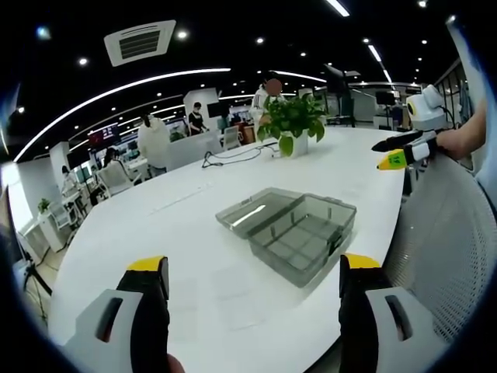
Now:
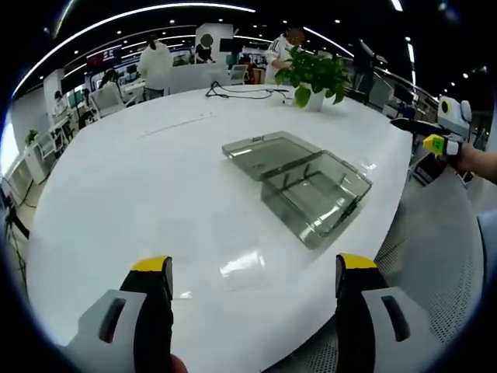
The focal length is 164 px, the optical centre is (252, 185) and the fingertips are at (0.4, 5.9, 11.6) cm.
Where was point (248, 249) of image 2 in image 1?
[244, 297]
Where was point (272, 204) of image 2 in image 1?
[262, 257]
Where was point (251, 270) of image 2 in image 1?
[249, 313]
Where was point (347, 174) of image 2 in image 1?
[331, 208]
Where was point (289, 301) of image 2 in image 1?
[284, 335]
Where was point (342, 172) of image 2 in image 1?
[328, 208]
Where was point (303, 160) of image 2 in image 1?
[286, 209]
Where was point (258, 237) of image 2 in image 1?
[252, 286]
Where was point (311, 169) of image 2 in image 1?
[298, 215]
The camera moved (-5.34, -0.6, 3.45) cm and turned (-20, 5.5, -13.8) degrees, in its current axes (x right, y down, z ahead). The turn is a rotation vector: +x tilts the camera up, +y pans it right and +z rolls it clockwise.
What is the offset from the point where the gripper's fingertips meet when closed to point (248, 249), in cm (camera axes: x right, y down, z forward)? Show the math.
Match in image 1: (244, 297)
Lens distortion: too large to triangulate
Depth by eye ~ 18.5 cm
Right of the camera ~ -0.4 cm
Down from the camera ~ 7.7 cm
Offset = (right, down, depth) - fingertips = (-0.4, 7.7, 18.5) - (0.4, 5.9, 11.6) = (-0.8, 1.8, 6.9) cm
Between the fingers? no
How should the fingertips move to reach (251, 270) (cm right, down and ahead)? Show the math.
Match in image 1: (249, 313)
Lens distortion: too large to triangulate
Depth by eye ~ 16.6 cm
Right of the camera ~ -0.1 cm
Down from the camera ~ 9.5 cm
Offset = (right, down, depth) - fingertips = (-0.1, 9.5, 16.6) - (0.4, 5.9, 11.6) = (-0.5, 3.6, 5.0) cm
Between the fingers? no
